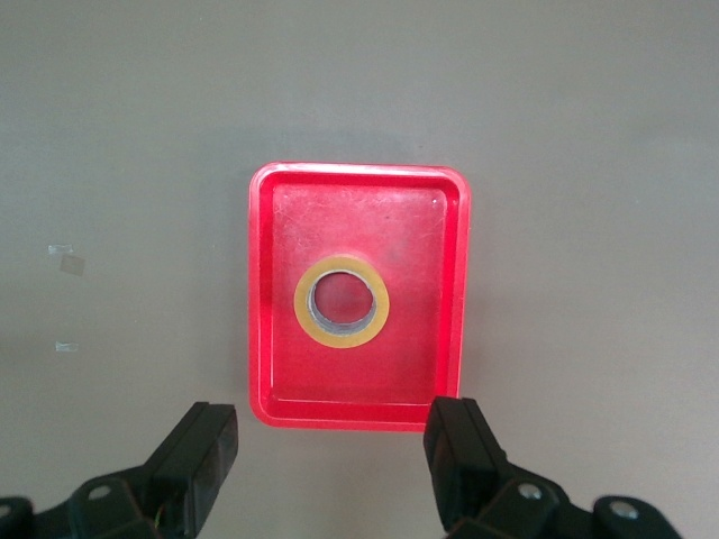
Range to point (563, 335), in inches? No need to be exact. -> Approximately 22 inches.
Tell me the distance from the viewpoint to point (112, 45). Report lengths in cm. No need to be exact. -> Roughly 53 centimeters from the viewpoint.
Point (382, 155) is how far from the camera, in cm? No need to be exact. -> About 54 centimeters.
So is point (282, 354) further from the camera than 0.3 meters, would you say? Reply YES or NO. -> YES.
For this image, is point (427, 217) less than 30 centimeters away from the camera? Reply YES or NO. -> NO.
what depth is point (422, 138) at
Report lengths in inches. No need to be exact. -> Roughly 21 inches from the viewpoint.
